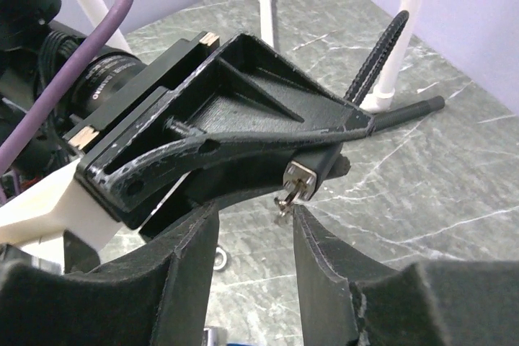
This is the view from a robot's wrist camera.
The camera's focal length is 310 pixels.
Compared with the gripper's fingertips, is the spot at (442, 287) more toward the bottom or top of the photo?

bottom

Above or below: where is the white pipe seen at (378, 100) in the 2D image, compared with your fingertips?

above

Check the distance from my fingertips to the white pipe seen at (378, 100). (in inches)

17.0 inches

